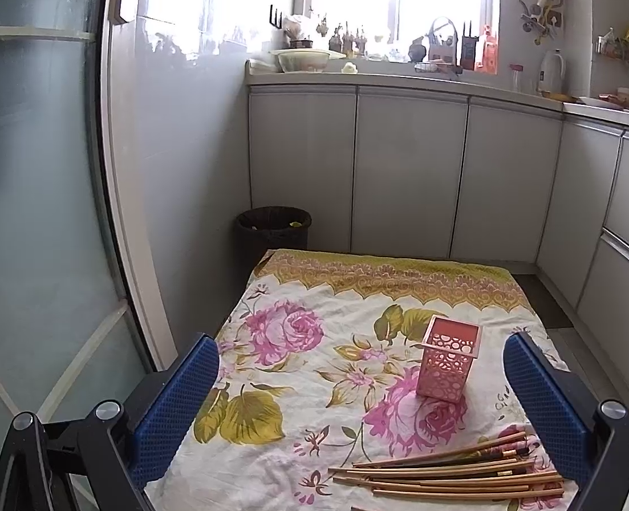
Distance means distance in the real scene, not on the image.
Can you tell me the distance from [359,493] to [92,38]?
0.625 meters

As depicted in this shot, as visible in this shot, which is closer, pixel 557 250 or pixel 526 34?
pixel 557 250

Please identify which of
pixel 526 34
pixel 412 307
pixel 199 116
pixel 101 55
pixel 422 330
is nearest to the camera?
pixel 101 55

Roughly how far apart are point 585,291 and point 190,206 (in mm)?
1247

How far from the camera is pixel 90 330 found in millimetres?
390

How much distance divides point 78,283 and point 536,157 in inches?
56.09

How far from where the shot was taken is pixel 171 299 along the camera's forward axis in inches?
31.47

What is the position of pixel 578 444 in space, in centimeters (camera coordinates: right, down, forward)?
(5.9, 4.6, 5.6)

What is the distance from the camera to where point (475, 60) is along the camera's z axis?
147.0 centimetres

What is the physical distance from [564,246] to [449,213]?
0.473m

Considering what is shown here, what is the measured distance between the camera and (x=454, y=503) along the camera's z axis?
30.9 cm

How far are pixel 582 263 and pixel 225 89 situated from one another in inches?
51.80

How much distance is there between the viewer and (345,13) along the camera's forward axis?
5.112 feet

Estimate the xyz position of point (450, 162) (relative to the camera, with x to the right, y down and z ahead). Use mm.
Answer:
(491, -340, 1189)

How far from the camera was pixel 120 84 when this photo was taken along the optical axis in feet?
1.229

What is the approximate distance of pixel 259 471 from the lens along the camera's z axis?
0.366 m

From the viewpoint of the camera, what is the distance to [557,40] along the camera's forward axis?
1259 millimetres

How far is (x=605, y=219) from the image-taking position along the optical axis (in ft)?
2.656

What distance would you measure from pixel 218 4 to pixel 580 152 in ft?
4.216

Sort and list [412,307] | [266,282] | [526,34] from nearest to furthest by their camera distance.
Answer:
[412,307], [266,282], [526,34]

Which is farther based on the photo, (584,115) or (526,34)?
(526,34)

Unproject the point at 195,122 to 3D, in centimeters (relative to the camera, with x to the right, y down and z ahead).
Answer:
(-32.2, -34.1, 84.2)
